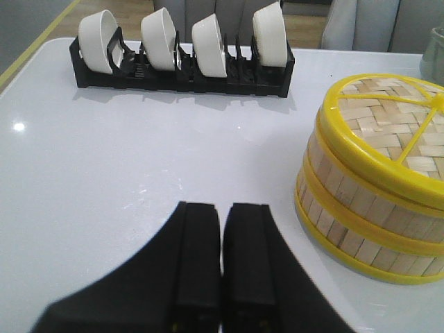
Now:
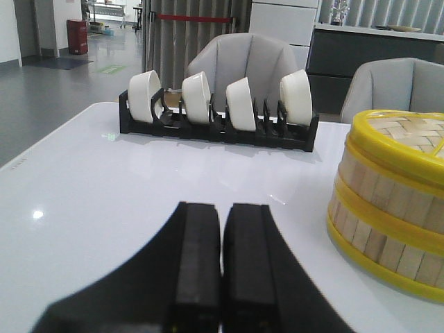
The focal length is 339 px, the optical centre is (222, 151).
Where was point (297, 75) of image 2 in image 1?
[270, 10]
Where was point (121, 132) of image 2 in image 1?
[79, 86]
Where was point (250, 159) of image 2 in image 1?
[221, 113]
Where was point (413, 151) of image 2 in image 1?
[380, 158]
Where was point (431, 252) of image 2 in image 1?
[388, 247]
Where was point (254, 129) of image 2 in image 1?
[225, 75]
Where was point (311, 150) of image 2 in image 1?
[285, 96]
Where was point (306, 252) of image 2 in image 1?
hidden
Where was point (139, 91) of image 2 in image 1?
[92, 39]
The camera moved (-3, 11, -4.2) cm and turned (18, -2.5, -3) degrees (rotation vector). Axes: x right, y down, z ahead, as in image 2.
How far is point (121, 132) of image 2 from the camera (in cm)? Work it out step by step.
Match in image 1: (79, 86)
Lens distortion: small
Without the rotation = (79, 86) rotated by (-18, 2.5, 3) degrees = (99, 187)
Shift in y = 187 - 132 = 55 px
Pixels from centre = 187 - 151 = 36 px
Depth = (focal length * move down - pixels from centre * move ahead) / shift = (339 * 11 - 36 * (-4.2)) / 55 = (3729 - (-151.2)) / 55 = 3880.2 / 55 = 70.5 cm
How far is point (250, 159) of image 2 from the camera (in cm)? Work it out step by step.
Match in image 1: (221, 113)
Lens distortion: small
Without the rotation = (221, 113) rotated by (-18, 2.5, 3) degrees = (235, 221)
Shift in y = 221 - 159 = 62 px
Pixels from centre = 221 - 151 = 70 px
Depth = (focal length * move down - pixels from centre * move ahead) / shift = (339 * 11 - 70 * (-4.2)) / 62 = (3729 - (-294)) / 62 = 4023 / 62 = 64.9 cm
